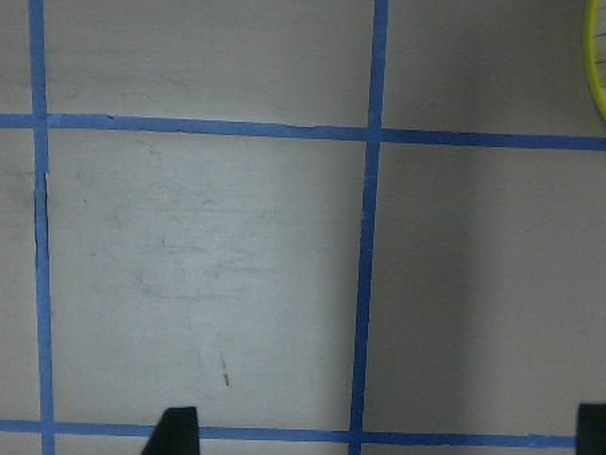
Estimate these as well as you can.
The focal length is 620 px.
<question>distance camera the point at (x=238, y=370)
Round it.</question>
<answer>about 19 in</answer>
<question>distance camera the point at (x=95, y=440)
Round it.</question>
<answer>about 20 in</answer>
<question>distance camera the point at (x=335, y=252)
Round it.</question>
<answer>about 18 in</answer>
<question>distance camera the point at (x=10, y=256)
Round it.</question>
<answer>about 19 in</answer>
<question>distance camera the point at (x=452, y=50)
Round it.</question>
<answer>about 17 in</answer>
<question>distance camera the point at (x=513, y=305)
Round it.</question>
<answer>about 19 in</answer>
